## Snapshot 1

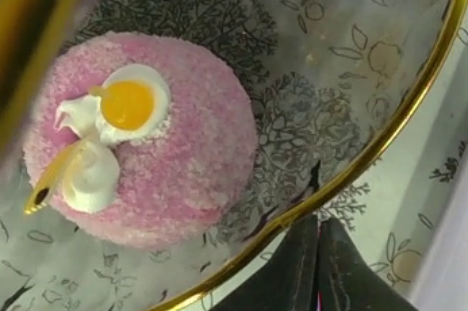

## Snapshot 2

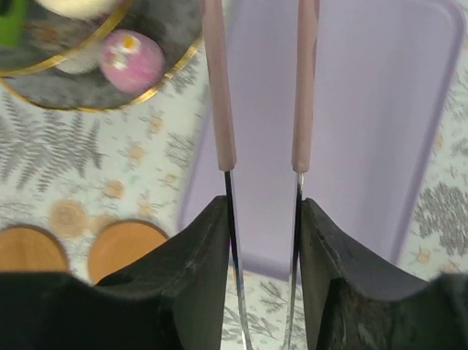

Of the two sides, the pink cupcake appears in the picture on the left.
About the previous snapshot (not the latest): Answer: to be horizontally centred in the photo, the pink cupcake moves right.
